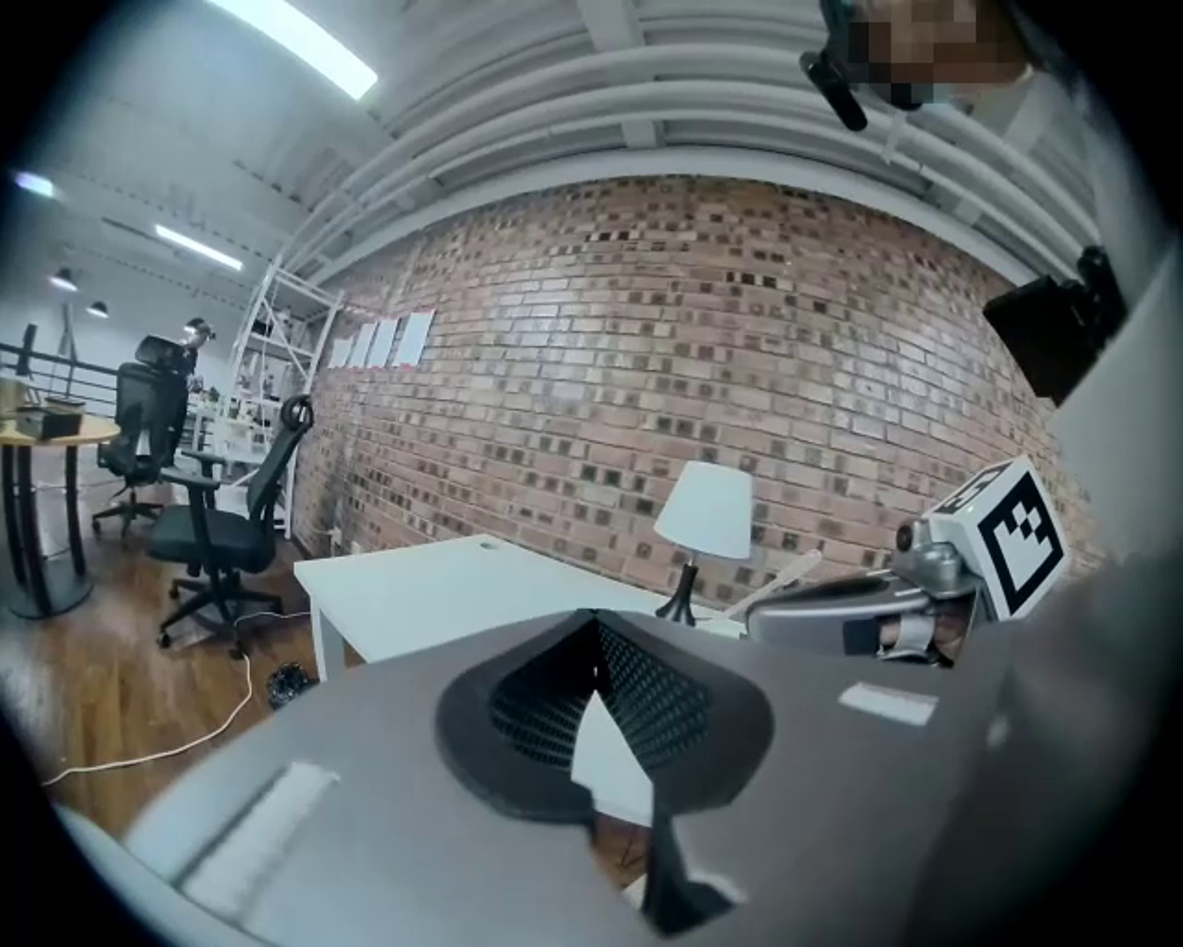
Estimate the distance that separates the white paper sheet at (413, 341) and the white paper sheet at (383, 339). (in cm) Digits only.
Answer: 31.3
